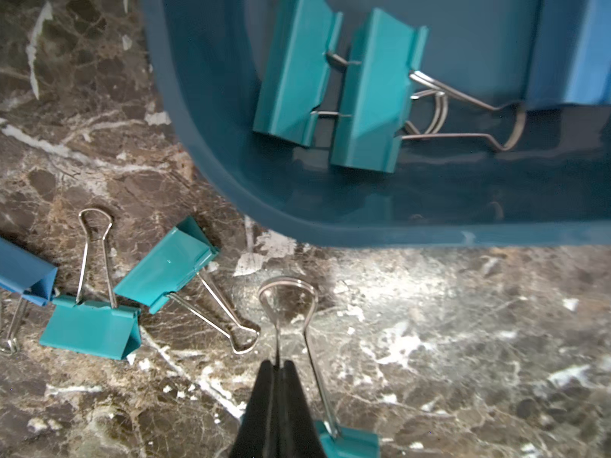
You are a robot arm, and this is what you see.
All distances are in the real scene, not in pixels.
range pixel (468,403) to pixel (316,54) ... 19.8 cm
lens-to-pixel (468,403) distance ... 16.6 cm
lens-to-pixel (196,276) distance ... 14.3 cm
